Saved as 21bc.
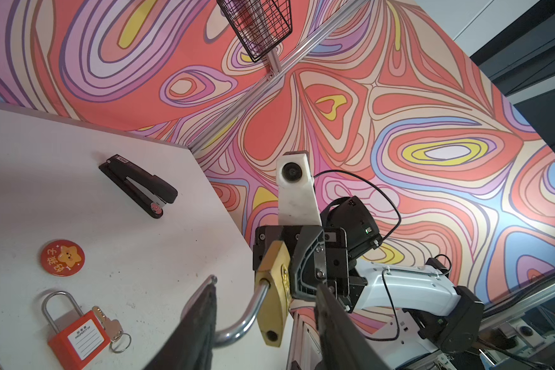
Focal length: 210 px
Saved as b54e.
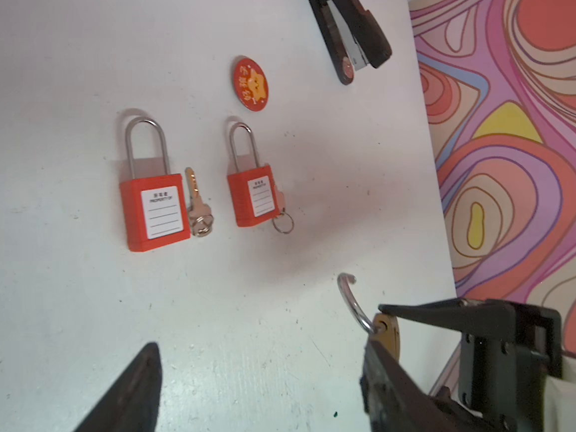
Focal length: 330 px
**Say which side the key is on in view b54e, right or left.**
left

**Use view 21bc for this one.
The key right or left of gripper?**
left

